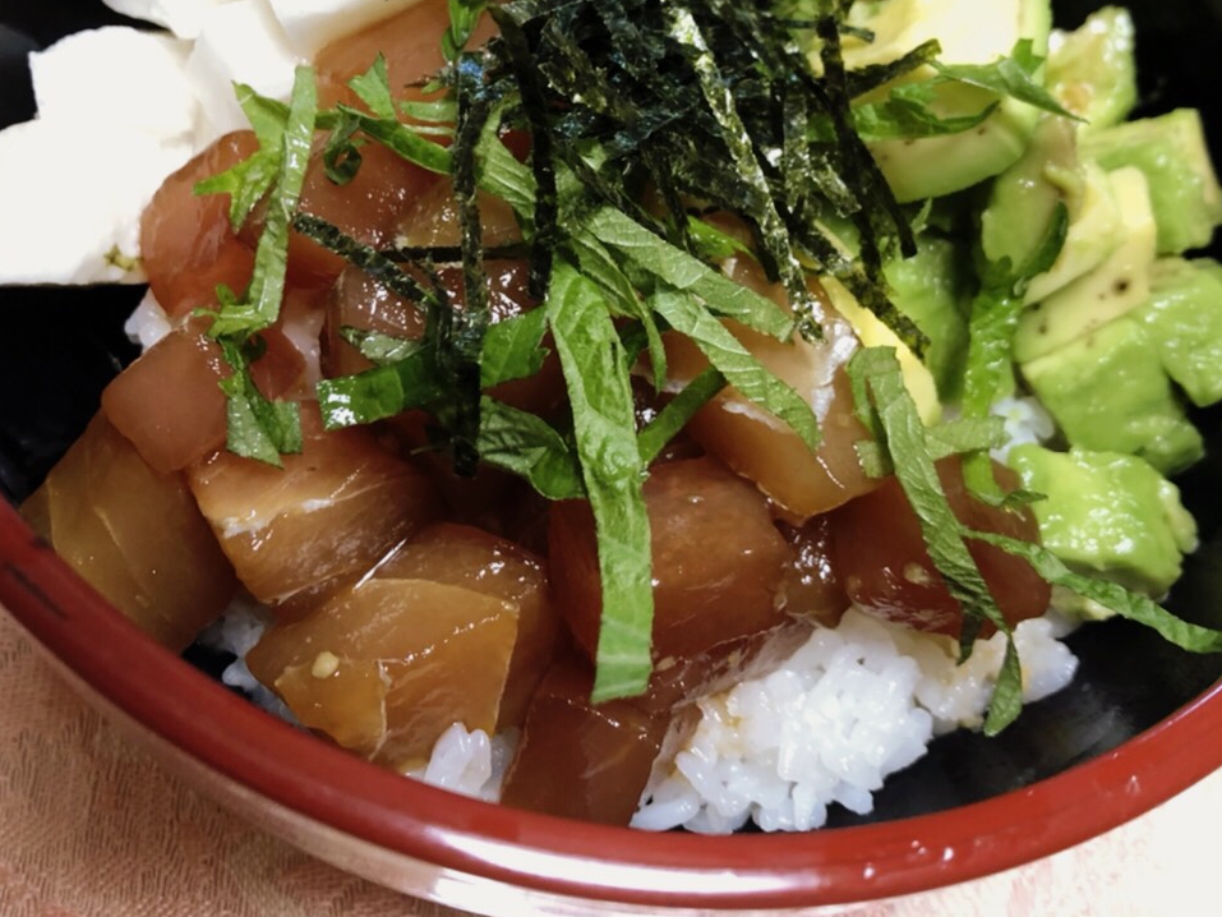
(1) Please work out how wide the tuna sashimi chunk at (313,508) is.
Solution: The tuna sashimi chunk at (313,508) has a width of 2.0 cm.
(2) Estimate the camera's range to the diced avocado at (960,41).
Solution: Along the camera's viewing axis, the diced avocado at (960,41) is 20.8 cm out.
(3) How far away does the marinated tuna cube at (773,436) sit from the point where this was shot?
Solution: The photo places the marinated tuna cube at (773,436) at a depth of 17.5 cm.
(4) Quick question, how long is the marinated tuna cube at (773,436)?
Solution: The physical length of the marinated tuna cube at (773,436) comes to roughly 2.5 cm.
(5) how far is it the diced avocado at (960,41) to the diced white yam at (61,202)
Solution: Measured in 3D, the distance from the diced avocado at (960,41) to the diced white yam at (61,202) is 9.6 cm.
